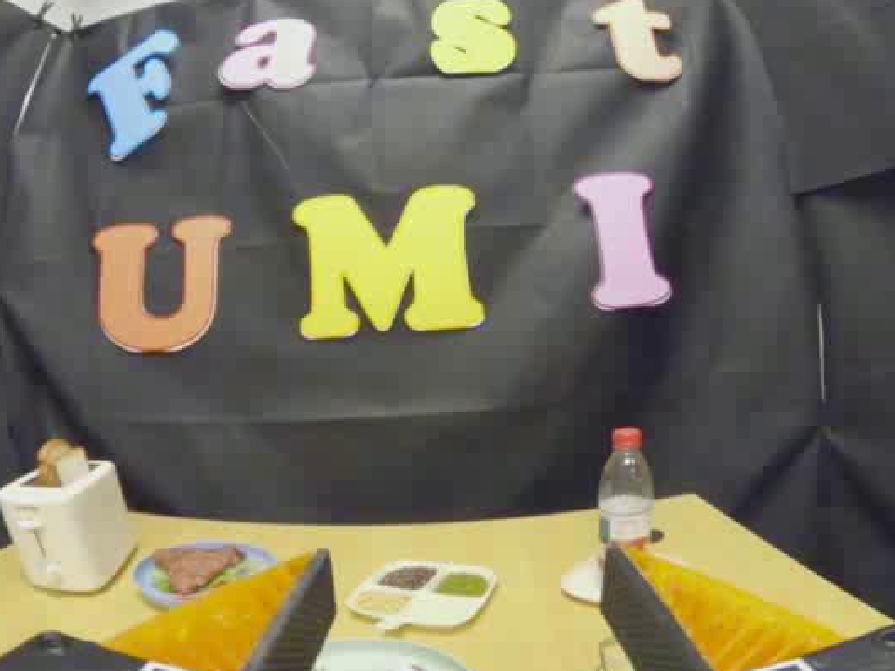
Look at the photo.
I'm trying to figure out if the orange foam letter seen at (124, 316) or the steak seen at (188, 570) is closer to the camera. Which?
The steak

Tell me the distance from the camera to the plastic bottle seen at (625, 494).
544 millimetres

